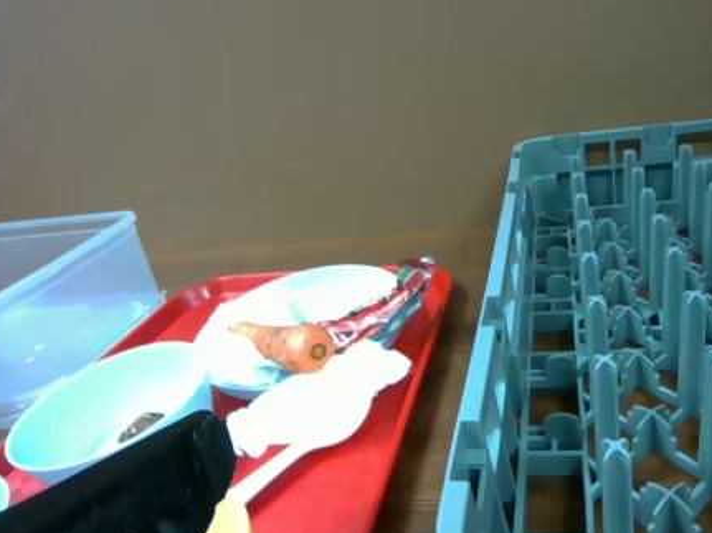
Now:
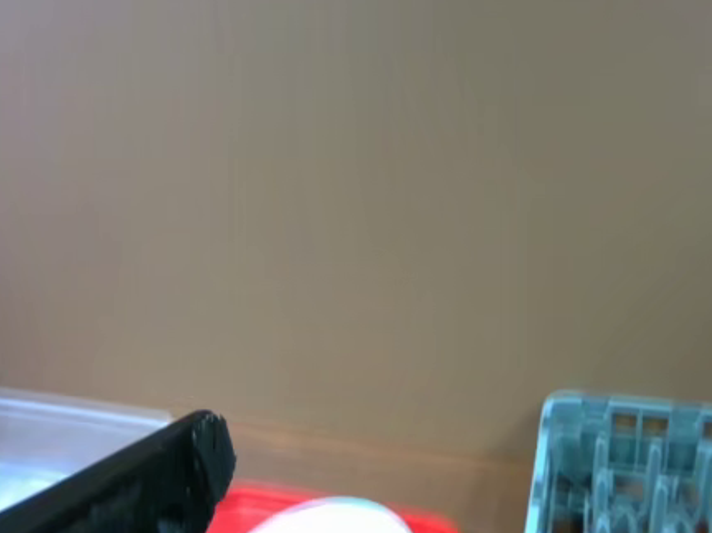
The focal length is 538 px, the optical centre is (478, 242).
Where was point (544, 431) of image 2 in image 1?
[517, 159]
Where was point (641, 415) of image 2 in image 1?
[613, 141]
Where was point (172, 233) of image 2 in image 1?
[104, 36]
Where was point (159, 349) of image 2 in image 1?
[120, 177]
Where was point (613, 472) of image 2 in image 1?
[594, 209]
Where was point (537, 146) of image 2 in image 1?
out of view
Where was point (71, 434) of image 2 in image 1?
[40, 247]
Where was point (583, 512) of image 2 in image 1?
[567, 235]
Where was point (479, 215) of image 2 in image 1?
out of view
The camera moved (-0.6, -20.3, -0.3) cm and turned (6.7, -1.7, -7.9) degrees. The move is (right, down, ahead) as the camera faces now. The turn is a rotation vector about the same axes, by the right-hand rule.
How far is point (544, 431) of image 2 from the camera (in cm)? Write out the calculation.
Match in image 1: (517, 159)
Lens distortion: small
Without the rotation = (517, 159) rotated by (-6.7, 1.7, 7.9) degrees = (539, 229)
Disparity in y = 229 − 431 = -202 px
Pixels from centre = 229 − 242 = -13 px
Depth = (focal length × move down − pixels from centre × move ahead) / disparity = (538 × (-20.3) − (-13) × (-0.3)) / (-202) = (-10921.4 − 3.9) / (-202) = -10925.3 / (-202) = 54.1 cm
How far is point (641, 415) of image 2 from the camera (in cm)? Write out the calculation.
Match in image 1: (613, 141)
Lens distortion: small
Without the rotation = (613, 141) rotated by (-6.7, 1.7, 7.9) degrees = (636, 225)
Disparity in y = 225 − 415 = -190 px
Pixels from centre = 225 − 242 = -17 px
Depth = (focal length × move down − pixels from centre × move ahead) / disparity = (538 × (-20.3) − (-17) × (-0.3)) / (-190) = (-10921.4 − 5.1) / (-190) = -10926.5 / (-190) = 57.5 cm
